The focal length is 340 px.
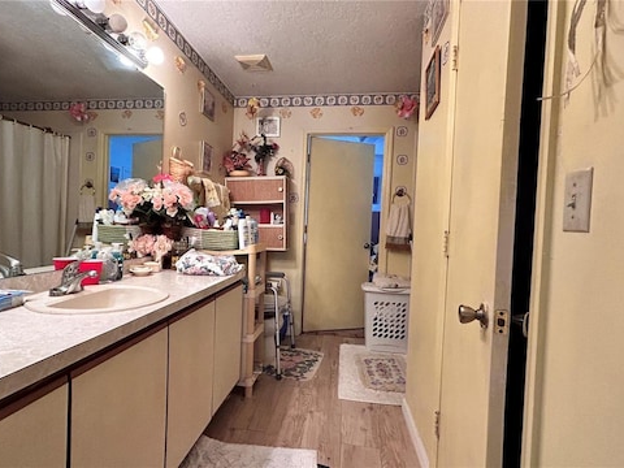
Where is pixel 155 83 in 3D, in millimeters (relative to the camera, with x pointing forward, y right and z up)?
(1948, -917, 875)

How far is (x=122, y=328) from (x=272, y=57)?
7.51 feet

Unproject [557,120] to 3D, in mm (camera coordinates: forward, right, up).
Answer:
(707, 480, 224)

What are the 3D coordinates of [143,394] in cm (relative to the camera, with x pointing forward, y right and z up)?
(104, -53, -50)

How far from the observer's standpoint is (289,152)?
3357 millimetres

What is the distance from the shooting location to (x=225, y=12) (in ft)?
6.55

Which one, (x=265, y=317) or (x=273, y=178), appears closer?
(x=265, y=317)

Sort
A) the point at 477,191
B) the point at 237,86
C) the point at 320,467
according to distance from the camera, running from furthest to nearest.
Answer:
the point at 237,86
the point at 320,467
the point at 477,191

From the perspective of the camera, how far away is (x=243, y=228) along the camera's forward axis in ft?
7.13

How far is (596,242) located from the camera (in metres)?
0.58

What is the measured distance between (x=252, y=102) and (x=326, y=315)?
2.19 m

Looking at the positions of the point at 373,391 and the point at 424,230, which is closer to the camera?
the point at 424,230

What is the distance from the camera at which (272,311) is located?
2.67 metres

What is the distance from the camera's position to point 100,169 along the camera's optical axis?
5.32 feet

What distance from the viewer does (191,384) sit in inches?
54.9

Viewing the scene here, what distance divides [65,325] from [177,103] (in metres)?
1.77

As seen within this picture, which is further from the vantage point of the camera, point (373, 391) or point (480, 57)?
point (373, 391)

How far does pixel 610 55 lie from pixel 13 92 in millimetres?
1642

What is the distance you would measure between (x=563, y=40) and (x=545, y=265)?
17.2 inches

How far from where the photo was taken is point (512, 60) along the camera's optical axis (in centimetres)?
74

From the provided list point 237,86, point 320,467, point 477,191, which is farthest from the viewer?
point 237,86

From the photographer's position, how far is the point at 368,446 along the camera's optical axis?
1.77 meters

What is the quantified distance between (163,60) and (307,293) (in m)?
2.34
